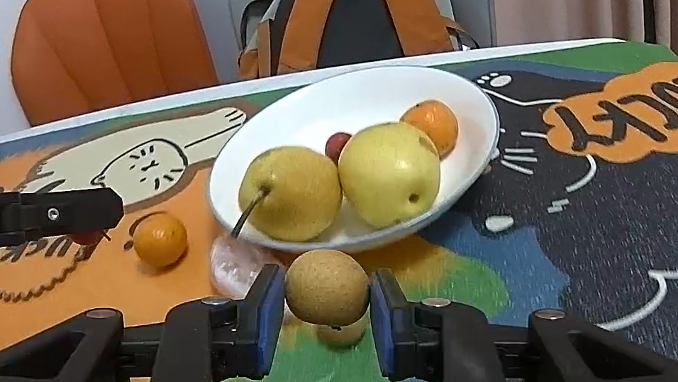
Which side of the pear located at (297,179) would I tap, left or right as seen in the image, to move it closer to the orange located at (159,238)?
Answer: right
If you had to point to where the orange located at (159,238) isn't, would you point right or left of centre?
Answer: right
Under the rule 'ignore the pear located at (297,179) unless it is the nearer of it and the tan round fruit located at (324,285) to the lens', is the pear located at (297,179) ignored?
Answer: yes
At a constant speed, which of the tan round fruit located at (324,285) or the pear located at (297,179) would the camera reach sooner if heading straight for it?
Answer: the tan round fruit
